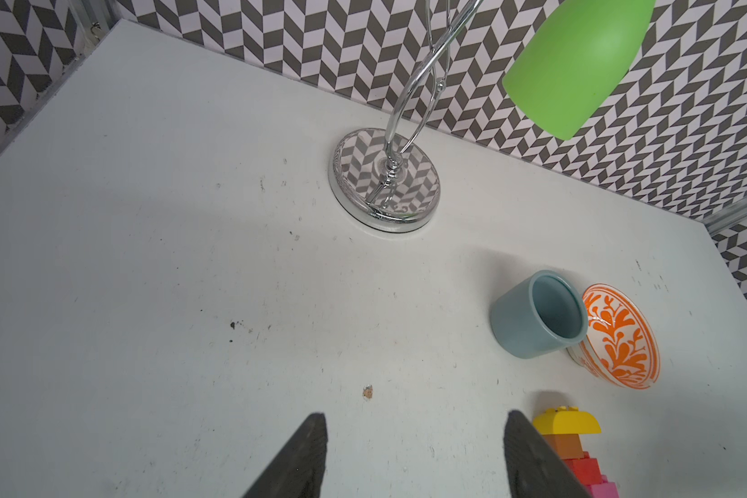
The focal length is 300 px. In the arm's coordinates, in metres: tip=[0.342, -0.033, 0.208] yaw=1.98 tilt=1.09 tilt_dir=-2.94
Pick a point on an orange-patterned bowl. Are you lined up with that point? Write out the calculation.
Orange-patterned bowl: pixel (616, 351)
Where the gripper would land, going straight down: (315, 446)
Offset right in the image ≈ 0.356 m
Offset up in the image ≈ 0.100 m
Image right, in the arm's axes = (cos(yaw), sin(yaw)) = (cos(1.98), sin(1.98)) = (-0.398, 0.917)
Image up, in the arm's axes = (-sin(yaw), cos(yaw)) = (-0.917, -0.398)
Move = offset right × image right + offset up × image up = 0.356 × (-0.398, 0.917) + 0.100 × (-0.917, -0.398) = (-0.233, 0.287) m
Goal = tip + move = (0.342, -0.033) + (-0.233, 0.287) = (0.109, 0.254) m
Length of the move = √((-0.233)² + 0.287²) = 0.370 m
Lined up (within 0.02 m)? 0.370 ≥ 0.02, so no
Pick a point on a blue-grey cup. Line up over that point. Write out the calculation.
Blue-grey cup: pixel (538, 318)
Where the gripper would land, going straight down: (315, 446)
Offset right in the image ≈ 0.189 m
Offset up in the image ≈ 0.101 m
Image right, in the arm's axes = (cos(yaw), sin(yaw)) = (cos(1.98), sin(1.98)) = (-0.398, 0.917)
Image up, in the arm's axes = (-sin(yaw), cos(yaw)) = (-0.917, -0.398)
Move = offset right × image right + offset up × image up = 0.189 × (-0.398, 0.917) + 0.101 × (-0.917, -0.398) = (-0.168, 0.133) m
Goal = tip + move = (0.342, -0.033) + (-0.168, 0.133) = (0.174, 0.100) m
Length of the move = √((-0.168)² + 0.133²) = 0.214 m
Lined up already (within 0.02 m)? 0.214 ≥ 0.02, so no
